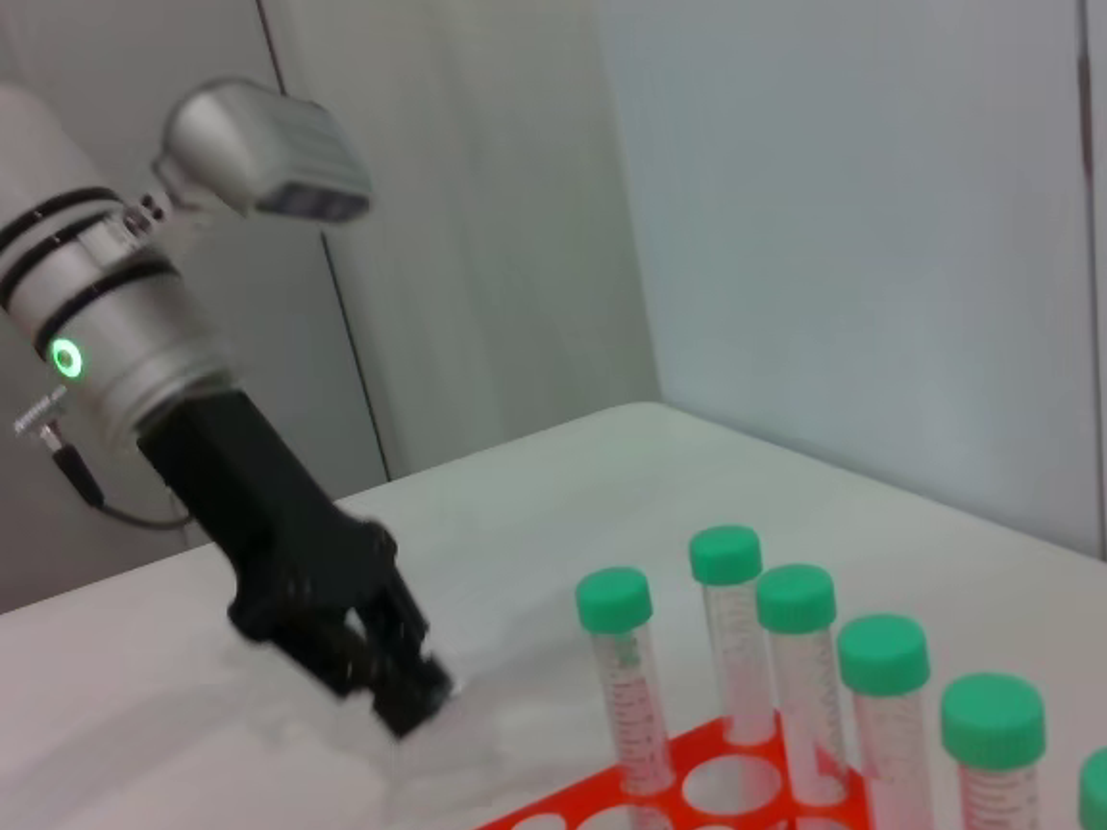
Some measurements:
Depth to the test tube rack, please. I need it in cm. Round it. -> 35 cm.
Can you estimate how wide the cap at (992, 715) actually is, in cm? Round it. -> 2 cm.
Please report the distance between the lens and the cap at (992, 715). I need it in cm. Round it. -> 24 cm.
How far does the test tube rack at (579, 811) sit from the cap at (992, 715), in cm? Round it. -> 16 cm.
